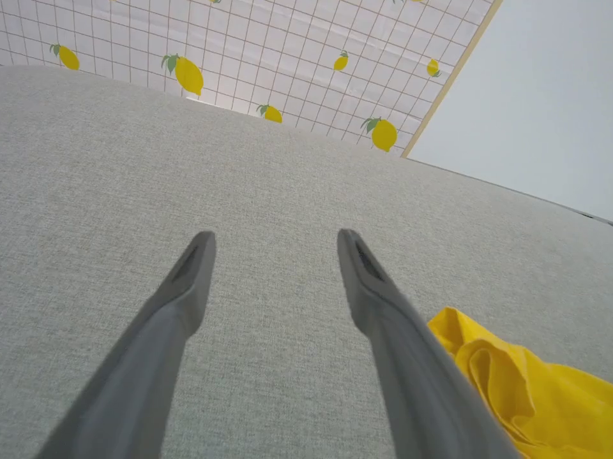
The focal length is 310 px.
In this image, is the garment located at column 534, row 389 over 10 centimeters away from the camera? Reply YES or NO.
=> YES
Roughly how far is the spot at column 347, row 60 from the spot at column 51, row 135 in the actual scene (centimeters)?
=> About 74.5 centimeters, straight-line.
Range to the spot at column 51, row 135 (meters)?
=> About 0.238 meters.
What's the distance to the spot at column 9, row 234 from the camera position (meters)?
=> Looks like 0.167 meters.
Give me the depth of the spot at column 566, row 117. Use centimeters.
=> About 112.6 centimeters.
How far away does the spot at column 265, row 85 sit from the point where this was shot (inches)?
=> It's roughly 32.9 inches from the lens.
